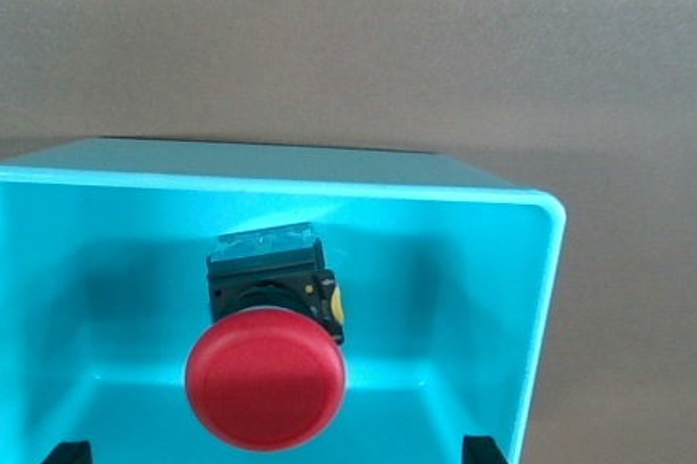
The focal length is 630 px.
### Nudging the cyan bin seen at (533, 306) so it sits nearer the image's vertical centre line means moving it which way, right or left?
Left

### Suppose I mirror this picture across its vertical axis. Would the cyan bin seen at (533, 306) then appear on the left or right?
Left

